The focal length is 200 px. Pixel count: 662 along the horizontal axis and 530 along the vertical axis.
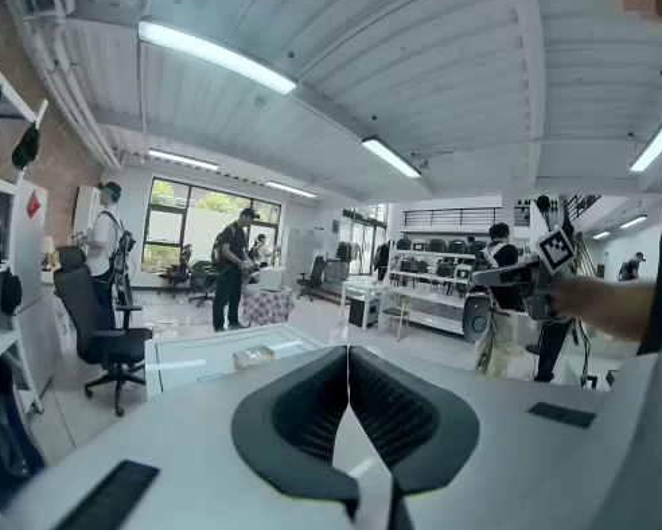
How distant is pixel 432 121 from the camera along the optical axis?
189.3cm

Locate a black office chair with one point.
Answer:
(101,338)

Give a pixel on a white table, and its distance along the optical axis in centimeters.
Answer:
[191,358], 73.7 centimeters

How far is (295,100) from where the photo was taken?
5.135ft

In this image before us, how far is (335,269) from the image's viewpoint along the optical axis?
5.85 meters

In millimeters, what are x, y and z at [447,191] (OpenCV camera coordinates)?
(2377, -1485, 3622)

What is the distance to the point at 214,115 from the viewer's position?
2.09m

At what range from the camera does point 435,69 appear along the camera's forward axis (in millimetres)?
1162

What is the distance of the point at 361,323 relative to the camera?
11.606 feet

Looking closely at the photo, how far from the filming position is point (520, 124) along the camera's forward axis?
1.46 metres

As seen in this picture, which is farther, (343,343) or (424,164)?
(343,343)

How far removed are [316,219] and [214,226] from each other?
294.7 cm

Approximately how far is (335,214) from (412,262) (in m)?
3.05

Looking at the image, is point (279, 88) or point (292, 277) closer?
point (279, 88)

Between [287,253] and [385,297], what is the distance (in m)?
2.99

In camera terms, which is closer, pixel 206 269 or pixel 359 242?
pixel 206 269

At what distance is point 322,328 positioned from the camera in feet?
10.93

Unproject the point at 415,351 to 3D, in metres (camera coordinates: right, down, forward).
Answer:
(1.174, 1.254, 2.663)

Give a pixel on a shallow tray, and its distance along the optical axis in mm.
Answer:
(252, 355), 804 mm

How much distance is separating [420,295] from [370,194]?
284.7 cm
